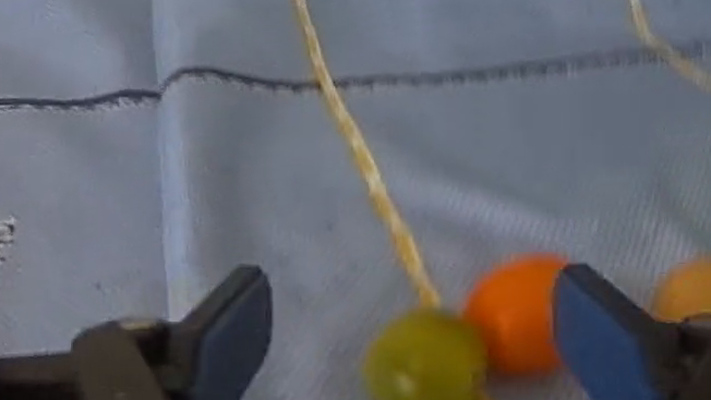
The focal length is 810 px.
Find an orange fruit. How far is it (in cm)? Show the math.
Pixel: (509, 306)
Opposite edges: (508, 374), (517, 258)
Apparent size = √((517 − 508)² + (374 − 258)²) = 116 px
Physical size ≈ 2.8 cm
Distance = focal length × physical size ÷ apparent size = 810 × 2.8 ÷ 116 = 19.6 cm
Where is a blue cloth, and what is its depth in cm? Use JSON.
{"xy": [133, 134], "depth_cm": 26.0}
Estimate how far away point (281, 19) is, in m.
0.34
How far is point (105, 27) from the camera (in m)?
0.31
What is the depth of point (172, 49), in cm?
30.3
